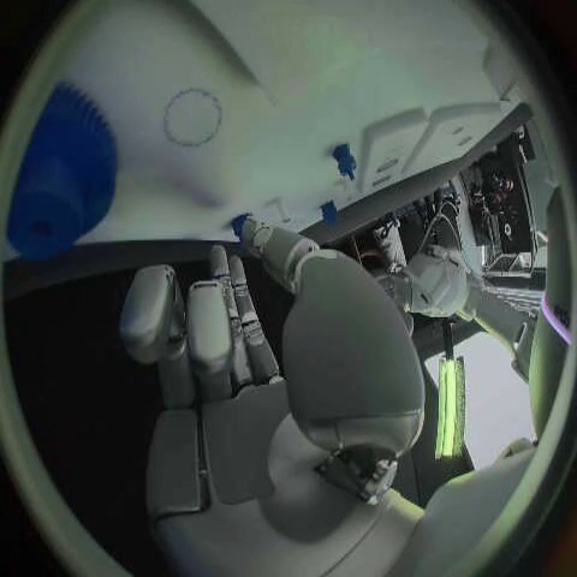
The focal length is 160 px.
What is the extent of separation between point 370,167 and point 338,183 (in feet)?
0.129

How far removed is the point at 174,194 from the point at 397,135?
0.527ft

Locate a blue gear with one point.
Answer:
(58,174)

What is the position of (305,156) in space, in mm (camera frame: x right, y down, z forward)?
(16, -76, 102)

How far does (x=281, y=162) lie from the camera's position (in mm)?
100

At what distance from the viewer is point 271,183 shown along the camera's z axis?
4.67 inches

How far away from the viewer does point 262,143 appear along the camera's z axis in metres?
0.077

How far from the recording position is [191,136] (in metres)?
0.053

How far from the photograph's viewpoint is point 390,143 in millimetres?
95

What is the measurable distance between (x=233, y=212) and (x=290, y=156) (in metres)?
0.064

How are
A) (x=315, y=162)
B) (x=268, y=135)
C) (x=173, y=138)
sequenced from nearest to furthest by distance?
(x=173, y=138) → (x=268, y=135) → (x=315, y=162)

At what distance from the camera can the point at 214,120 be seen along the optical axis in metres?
0.052

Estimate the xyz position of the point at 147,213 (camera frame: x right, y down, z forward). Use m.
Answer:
(-0.087, -0.038, 0.077)

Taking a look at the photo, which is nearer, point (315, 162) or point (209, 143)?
point (209, 143)

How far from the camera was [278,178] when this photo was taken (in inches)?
4.57

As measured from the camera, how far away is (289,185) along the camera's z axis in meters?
0.133

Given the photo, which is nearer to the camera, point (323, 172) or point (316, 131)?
point (316, 131)
